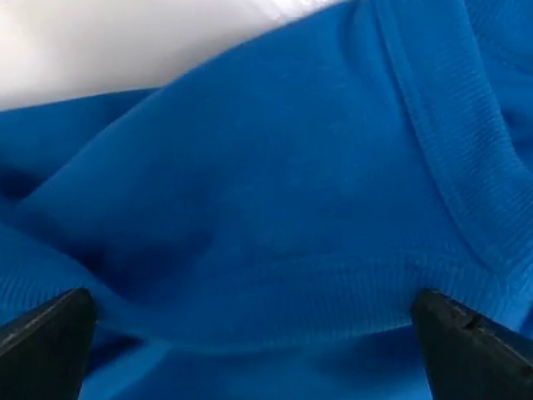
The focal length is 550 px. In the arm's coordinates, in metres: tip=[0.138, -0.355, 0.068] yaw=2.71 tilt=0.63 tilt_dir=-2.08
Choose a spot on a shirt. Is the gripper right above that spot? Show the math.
Shirt: at (277, 246)
Spot straight below the gripper: (258, 308)
Offset right in the picture ~ 0.006 m
Offset up in the picture ~ 0.016 m
Picture right, in the arm's axes = (cos(yaw), sin(yaw)) = (cos(2.71), sin(2.71)) = (-0.908, 0.418)
Picture up, in the arm's axes = (-sin(yaw), cos(yaw)) = (-0.418, -0.908)
Move = offset right * picture right + offset up * picture up = 0.006 * (-0.908, 0.418) + 0.016 * (-0.418, -0.908) = (-0.012, -0.012) m
Target = tip + move = (0.138, -0.355) + (-0.012, -0.012) = (0.126, -0.367) m
Distance to move = sqrt((-0.012)**2 + (-0.012)**2) = 0.017 m
Lined up (within 0.02 m)? 0.017 < 0.02, so yes
